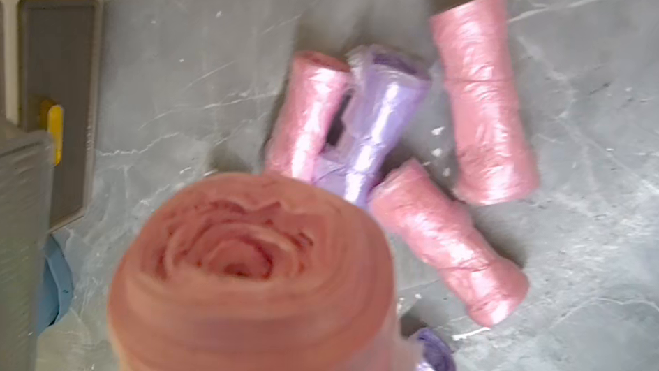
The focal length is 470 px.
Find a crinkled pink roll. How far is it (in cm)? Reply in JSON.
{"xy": [413, 209], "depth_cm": 28.3}
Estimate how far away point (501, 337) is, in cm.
31.9
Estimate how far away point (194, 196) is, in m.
0.086
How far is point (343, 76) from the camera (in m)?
0.282
